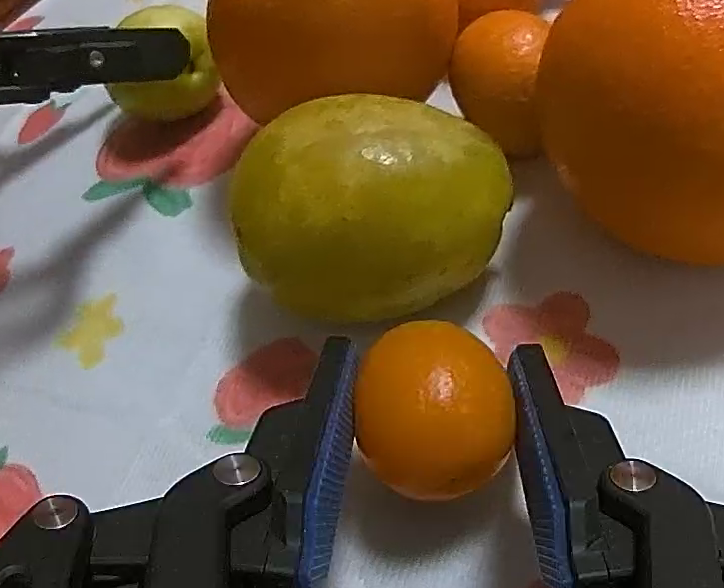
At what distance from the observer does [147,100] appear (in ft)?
0.732

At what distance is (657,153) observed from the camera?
0.110 meters

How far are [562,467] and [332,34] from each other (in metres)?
0.115

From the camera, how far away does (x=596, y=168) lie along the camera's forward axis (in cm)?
12.3

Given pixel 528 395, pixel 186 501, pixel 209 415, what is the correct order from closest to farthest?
pixel 186 501 → pixel 528 395 → pixel 209 415

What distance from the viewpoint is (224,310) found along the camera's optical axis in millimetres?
181

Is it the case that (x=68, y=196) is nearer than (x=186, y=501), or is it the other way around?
(x=186, y=501)

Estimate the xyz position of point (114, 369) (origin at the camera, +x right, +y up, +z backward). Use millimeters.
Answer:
(-76, -25, -177)

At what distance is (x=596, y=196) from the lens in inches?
5.07

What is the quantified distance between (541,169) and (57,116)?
244mm

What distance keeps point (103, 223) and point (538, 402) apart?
0.180m

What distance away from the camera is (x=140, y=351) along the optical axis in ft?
0.588

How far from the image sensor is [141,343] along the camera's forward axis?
0.181 m

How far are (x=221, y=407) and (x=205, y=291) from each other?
0.136 ft

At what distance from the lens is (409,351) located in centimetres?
11.2

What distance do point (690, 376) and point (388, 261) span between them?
79 mm

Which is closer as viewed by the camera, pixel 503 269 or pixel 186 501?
pixel 186 501

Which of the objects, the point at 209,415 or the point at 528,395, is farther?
the point at 209,415

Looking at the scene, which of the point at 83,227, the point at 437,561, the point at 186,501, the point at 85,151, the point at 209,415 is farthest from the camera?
the point at 85,151

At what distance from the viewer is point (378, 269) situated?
0.131m

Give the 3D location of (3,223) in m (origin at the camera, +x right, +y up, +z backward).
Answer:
(-0.160, 0.024, -0.238)

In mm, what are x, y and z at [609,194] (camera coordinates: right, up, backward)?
(54, 21, -124)

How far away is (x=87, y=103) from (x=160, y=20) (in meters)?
0.090
